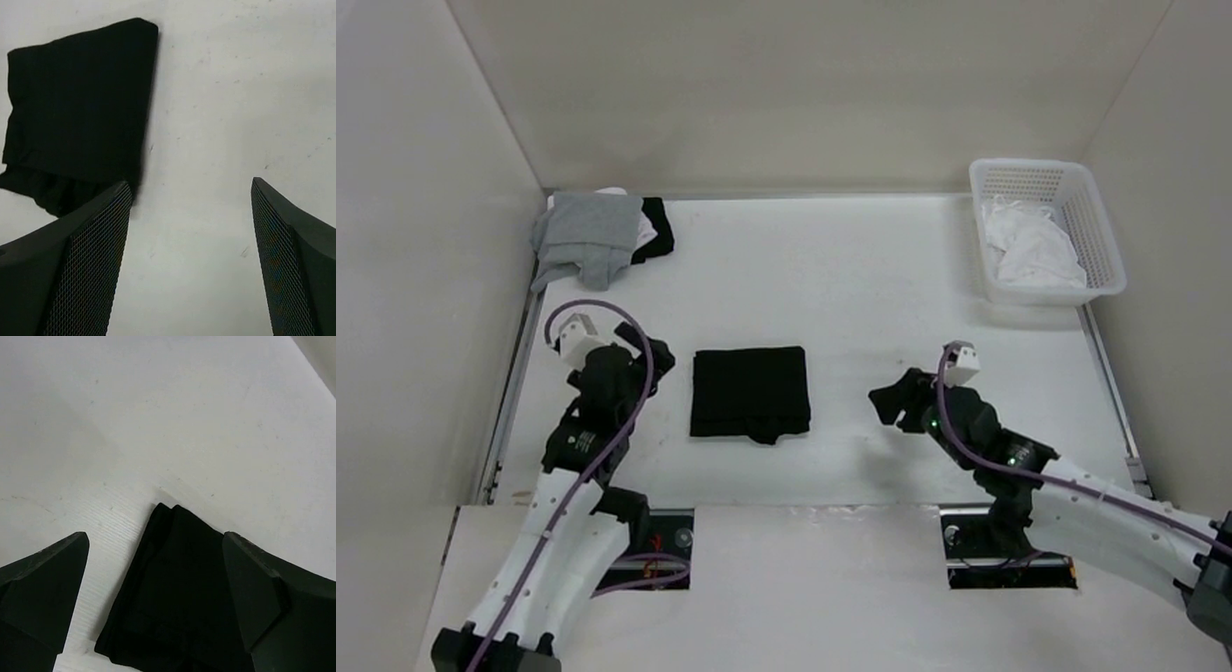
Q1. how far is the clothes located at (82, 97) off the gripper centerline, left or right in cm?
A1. 11.2cm to the left.

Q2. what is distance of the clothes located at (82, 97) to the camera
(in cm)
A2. Approximately 34.0cm.

